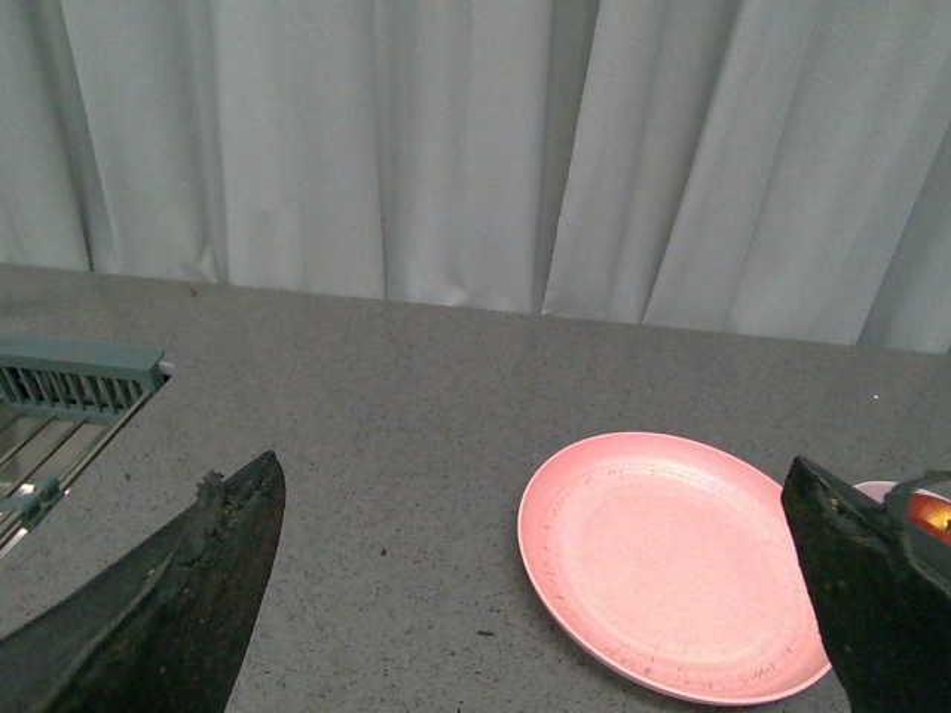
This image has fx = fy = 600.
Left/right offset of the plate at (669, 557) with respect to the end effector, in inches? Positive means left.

-5.2

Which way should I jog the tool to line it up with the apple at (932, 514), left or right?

right

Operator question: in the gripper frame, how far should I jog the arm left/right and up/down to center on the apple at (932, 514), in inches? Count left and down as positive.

-11.8, 8.6

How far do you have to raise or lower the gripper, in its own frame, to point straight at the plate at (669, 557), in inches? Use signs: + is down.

10.6

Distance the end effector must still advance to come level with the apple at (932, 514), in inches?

8.4

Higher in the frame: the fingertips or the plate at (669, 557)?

the fingertips

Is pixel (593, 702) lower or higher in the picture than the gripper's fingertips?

lower

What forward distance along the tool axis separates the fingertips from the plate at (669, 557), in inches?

8.8

